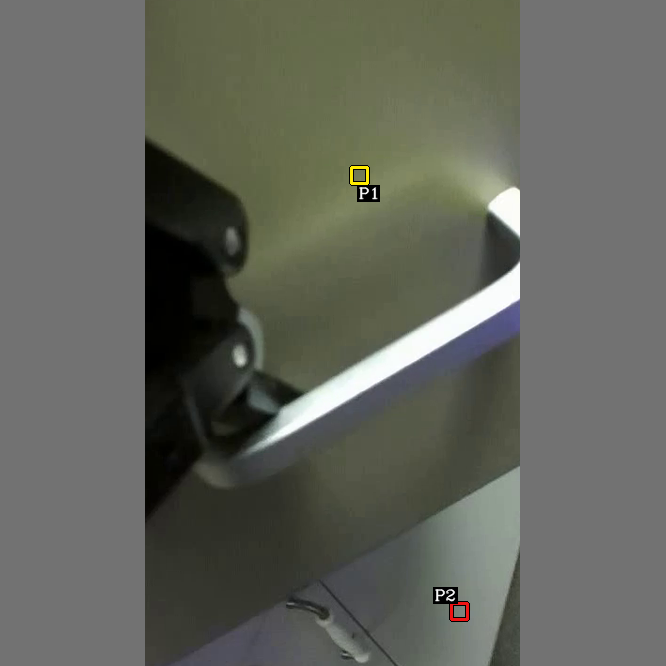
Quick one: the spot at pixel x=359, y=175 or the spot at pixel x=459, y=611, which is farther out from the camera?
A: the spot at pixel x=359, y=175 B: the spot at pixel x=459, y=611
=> B
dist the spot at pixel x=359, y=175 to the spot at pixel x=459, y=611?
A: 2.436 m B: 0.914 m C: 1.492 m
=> B
